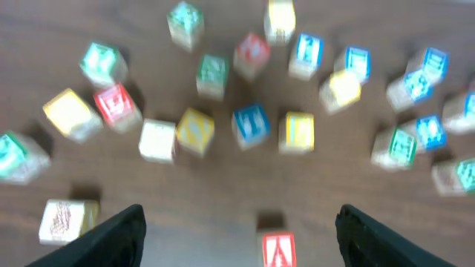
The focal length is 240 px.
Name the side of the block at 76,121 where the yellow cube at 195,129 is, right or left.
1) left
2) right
2)
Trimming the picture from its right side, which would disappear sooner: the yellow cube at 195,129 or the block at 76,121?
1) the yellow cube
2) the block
1)
